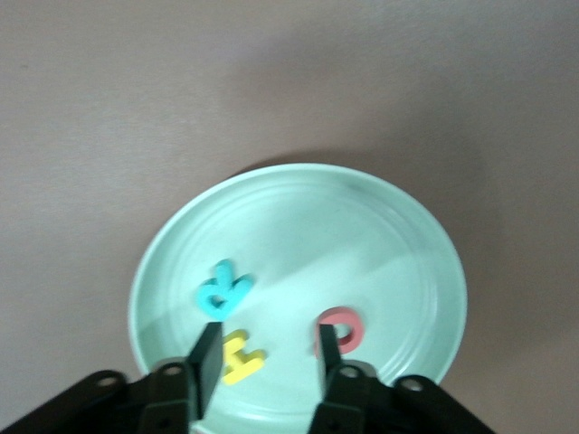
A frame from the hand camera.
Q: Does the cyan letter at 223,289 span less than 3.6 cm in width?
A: yes
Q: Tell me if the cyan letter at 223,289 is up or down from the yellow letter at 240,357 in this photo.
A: up
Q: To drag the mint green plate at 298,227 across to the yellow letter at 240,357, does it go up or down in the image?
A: down
